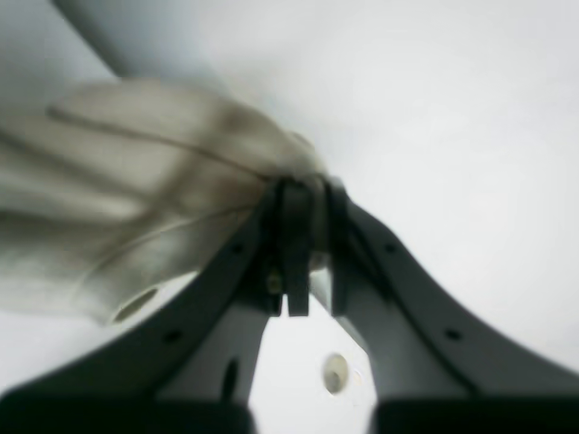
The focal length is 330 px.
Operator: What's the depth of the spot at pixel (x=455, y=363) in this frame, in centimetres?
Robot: 5.0 centimetres.
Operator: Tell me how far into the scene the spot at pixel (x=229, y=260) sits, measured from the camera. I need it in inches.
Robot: 3.2 inches.
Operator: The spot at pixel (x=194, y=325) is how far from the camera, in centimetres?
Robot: 6.3 centimetres.
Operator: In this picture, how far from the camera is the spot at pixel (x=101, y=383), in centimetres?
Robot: 5.0 centimetres.
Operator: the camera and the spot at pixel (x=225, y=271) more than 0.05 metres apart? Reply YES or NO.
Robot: YES.
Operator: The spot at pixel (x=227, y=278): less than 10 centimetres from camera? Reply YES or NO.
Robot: YES.
